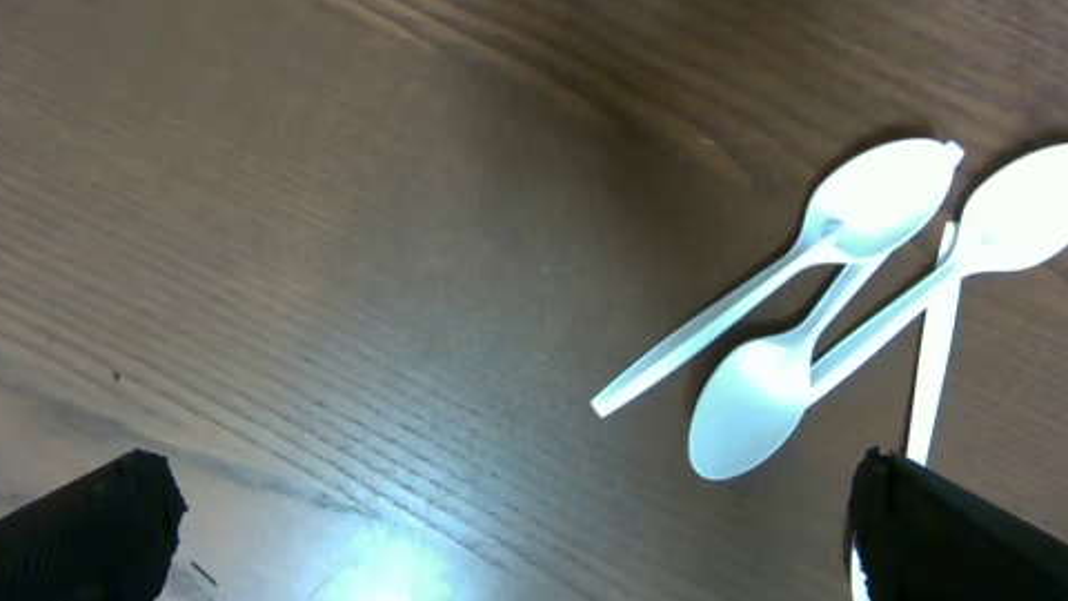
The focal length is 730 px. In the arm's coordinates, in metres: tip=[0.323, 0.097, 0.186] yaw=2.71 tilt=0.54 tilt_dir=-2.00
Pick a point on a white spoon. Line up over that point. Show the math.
White spoon: at (879, 199)
Spot straight below the gripper: (503, 361)
Offset right in the image: about 0.150 m
Offset up in the image: about 0.066 m
Image right, in the arm's axes = (cos(yaw), sin(yaw)) = (cos(2.71), sin(2.71)) = (-0.908, 0.418)
Image up, in the arm's axes = (-sin(yaw), cos(yaw)) = (-0.418, -0.908)
Move = offset right * image right + offset up * image up = 0.150 * (-0.908, 0.418) + 0.066 * (-0.418, -0.908) = (-0.164, 0.003) m
New position = tip + move = (0.323, 0.097) + (-0.164, 0.003) = (0.159, 0.100) m
Length of the move = sqrt((-0.164)^2 + 0.003^2) = 0.164 m
Already lined up (within 0.02 m)? 0.164 >= 0.02, so no
